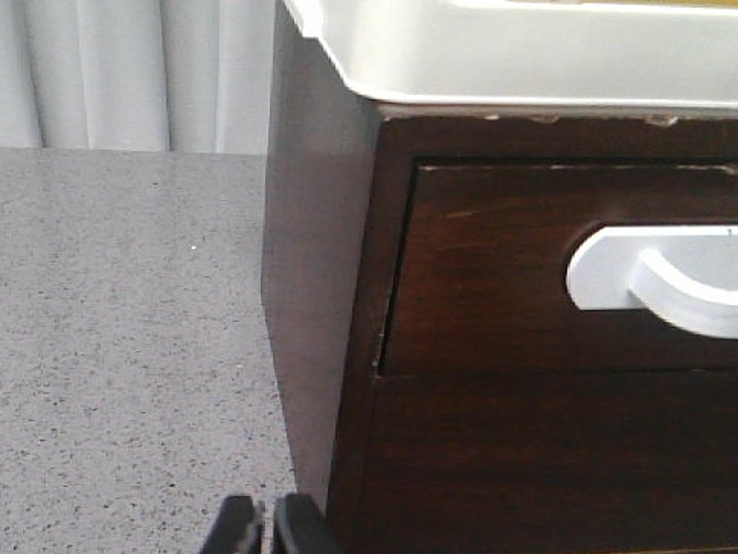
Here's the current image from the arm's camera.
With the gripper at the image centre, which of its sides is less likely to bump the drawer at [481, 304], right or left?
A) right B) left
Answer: B
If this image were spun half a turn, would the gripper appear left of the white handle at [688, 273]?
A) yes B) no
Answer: B
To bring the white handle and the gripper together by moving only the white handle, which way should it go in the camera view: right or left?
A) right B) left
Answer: B
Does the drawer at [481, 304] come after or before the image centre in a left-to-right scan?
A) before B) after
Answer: B
